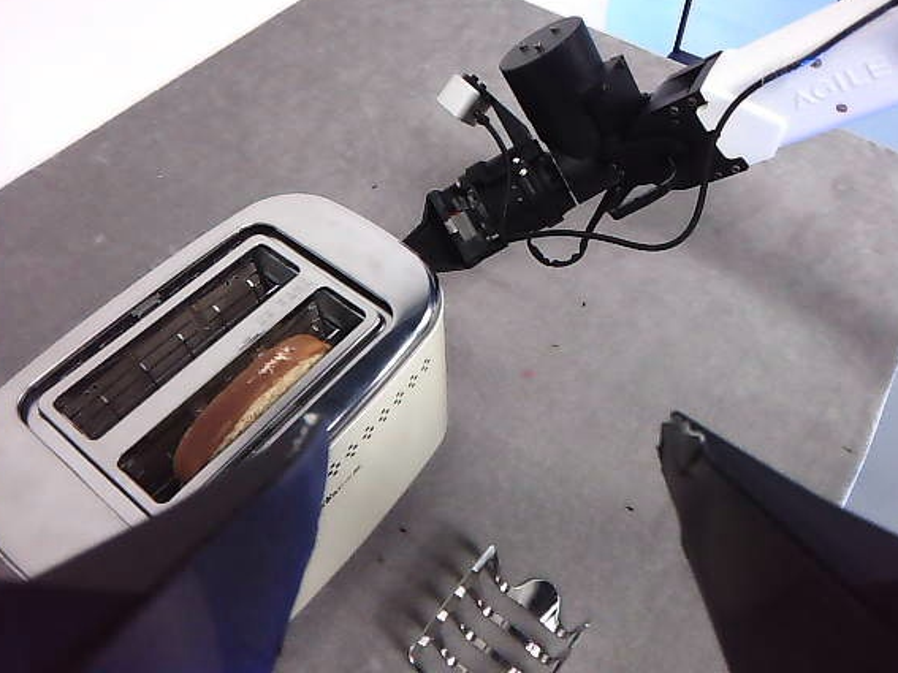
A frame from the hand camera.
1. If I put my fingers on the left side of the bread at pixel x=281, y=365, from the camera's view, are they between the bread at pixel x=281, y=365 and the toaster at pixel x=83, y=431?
Yes.
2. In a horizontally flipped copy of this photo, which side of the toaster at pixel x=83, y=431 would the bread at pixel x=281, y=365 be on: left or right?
Left.
